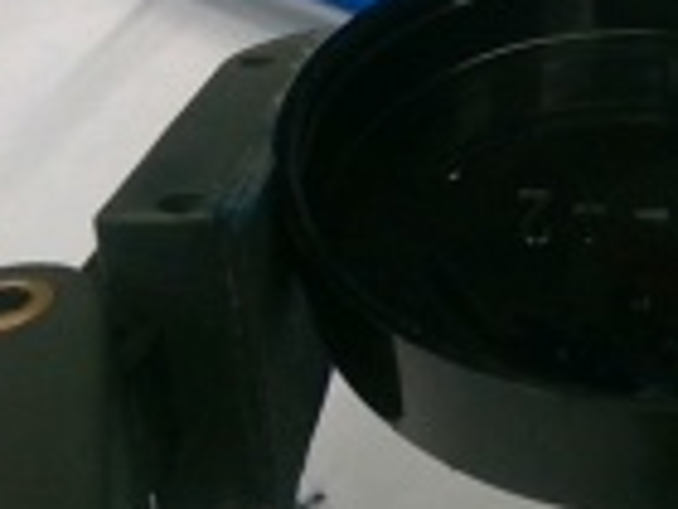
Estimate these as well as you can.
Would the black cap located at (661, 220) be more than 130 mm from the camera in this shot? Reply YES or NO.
NO
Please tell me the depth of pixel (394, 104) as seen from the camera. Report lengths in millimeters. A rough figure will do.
93
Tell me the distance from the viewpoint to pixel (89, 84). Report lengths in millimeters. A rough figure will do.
225
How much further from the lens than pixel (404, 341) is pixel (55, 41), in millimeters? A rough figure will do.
168
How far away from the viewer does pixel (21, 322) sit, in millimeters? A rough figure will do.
73
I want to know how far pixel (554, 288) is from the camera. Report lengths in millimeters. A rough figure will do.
81
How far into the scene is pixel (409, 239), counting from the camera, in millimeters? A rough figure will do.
88
